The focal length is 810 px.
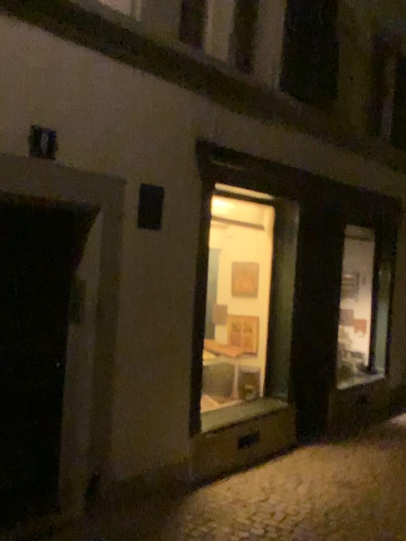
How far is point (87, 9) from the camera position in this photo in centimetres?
444

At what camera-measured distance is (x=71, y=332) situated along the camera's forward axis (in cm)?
482

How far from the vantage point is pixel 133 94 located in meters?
4.89

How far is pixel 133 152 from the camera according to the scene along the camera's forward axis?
492cm

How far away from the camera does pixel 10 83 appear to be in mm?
4013

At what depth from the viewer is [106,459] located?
4.95 m
